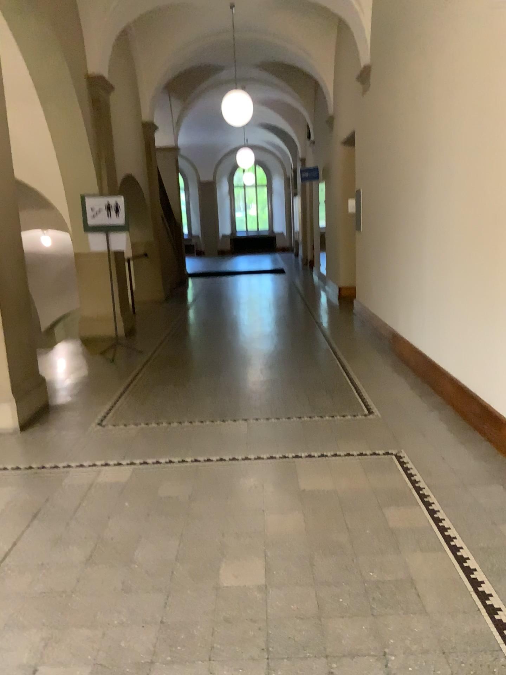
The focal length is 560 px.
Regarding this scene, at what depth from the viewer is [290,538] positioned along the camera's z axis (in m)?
2.63

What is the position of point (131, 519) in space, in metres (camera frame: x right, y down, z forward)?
(-0.61, 0.96, 2.85)

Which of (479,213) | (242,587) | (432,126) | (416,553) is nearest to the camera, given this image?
(242,587)

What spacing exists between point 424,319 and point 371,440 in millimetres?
1397

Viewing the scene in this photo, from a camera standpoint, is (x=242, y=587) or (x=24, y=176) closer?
(x=242, y=587)

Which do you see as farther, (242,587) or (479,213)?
(479,213)

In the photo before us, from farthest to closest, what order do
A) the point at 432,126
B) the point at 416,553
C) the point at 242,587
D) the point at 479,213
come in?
the point at 432,126 > the point at 479,213 > the point at 416,553 > the point at 242,587

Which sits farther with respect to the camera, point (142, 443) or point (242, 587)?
point (142, 443)

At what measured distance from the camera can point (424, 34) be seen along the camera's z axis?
15.2 feet

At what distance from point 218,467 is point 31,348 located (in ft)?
6.56

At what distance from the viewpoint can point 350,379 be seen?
490cm

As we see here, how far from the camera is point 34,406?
4410 millimetres

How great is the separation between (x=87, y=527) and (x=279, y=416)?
1.81m

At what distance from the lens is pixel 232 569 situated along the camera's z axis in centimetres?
241

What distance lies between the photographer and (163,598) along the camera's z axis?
2248mm

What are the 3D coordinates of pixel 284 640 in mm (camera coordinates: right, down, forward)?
(117, 1106, 2004)

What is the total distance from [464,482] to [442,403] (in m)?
1.34

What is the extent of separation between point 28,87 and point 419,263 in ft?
11.6

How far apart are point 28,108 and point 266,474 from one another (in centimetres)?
347

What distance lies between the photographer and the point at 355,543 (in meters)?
2.56

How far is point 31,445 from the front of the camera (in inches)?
154

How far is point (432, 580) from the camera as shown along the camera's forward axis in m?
2.27

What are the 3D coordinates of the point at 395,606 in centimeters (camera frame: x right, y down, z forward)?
(54, 105, 214)
